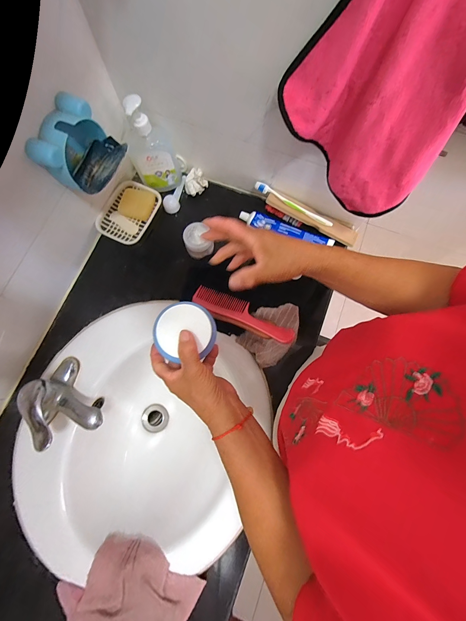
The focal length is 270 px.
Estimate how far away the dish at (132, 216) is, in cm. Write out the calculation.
Edge pixels: (145, 185), (112, 239)
True span across the line of sight ≈ 13.6 cm
Apparent span = √((145 − 112)² + (239 − 185)²) = 63 px
Distance = focal length × true span ÷ apparent span = 270 × 13.6 ÷ 63 = 58.3 cm
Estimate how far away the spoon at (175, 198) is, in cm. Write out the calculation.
Edge pixels: (182, 175), (174, 214)
True span across the line of sight ≈ 8.9 cm
Apparent span = √((182 − 174)² + (214 − 175)²) = 40 px
Distance = focal length × true span ÷ apparent span = 270 × 8.9 ÷ 40 = 60.1 cm
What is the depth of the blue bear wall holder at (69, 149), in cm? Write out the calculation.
Edge pixels: (42, 121), (116, 170)
True span across the line of sight ≈ 14.4 cm
Apparent span = √((116 − 42)² + (170 − 121)²) = 89 px
Distance = focal length × true span ÷ apparent span = 270 × 14.4 ÷ 89 = 43.7 cm
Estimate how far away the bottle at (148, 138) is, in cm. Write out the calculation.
Edge pixels: (124, 97), (171, 191)
True span across the line of sight ≈ 20.3 cm
Apparent span = √((171 − 124)² + (191 − 97)²) = 105 px
Distance = focal length × true span ÷ apparent span = 270 × 20.3 ÷ 105 = 52.2 cm
